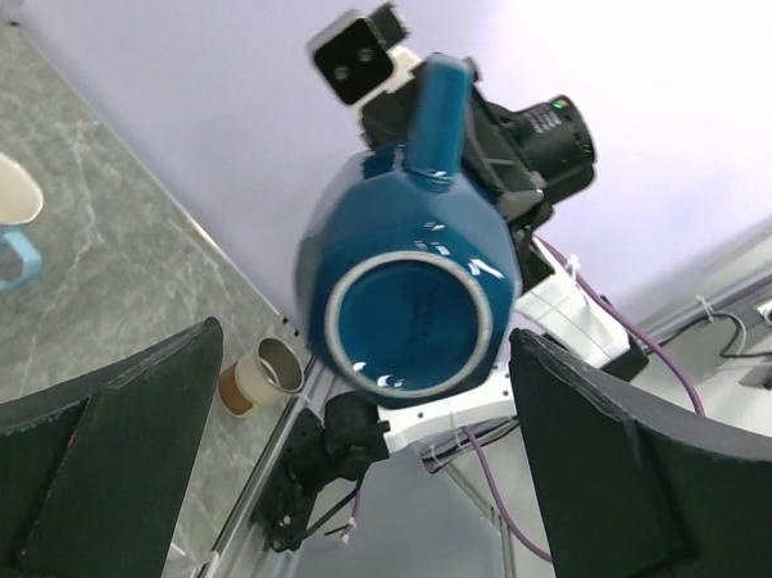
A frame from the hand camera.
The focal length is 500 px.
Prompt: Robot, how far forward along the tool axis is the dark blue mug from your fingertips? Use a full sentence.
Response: The fingertips would come level with the dark blue mug after a forward move of 0.8 centimeters.

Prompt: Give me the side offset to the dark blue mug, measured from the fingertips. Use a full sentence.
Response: The lateral move that lines the hand up with the dark blue mug is 1.2 centimeters to the right.

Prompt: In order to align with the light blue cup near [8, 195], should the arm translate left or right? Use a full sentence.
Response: The light blue cup near [8, 195] lies to the gripper's left.

